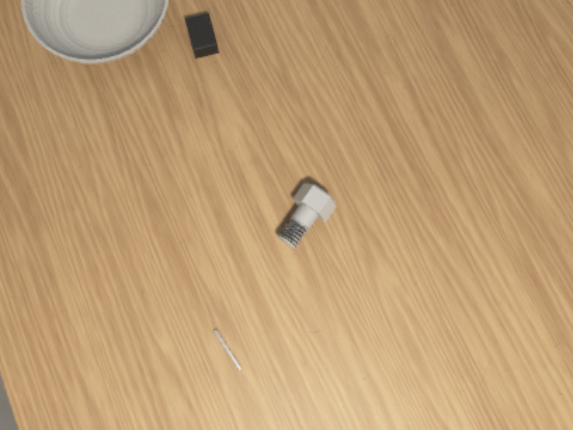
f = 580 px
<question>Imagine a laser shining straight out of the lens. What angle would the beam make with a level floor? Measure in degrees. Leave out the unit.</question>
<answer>80</answer>
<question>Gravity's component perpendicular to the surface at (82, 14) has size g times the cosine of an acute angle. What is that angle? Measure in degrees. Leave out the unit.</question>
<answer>0</answer>
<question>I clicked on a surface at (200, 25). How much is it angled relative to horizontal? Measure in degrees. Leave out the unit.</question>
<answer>0</answer>
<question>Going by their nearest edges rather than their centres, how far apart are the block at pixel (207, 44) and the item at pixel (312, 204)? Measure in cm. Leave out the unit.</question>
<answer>16</answer>
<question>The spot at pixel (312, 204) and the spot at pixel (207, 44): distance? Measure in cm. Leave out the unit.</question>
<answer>19</answer>
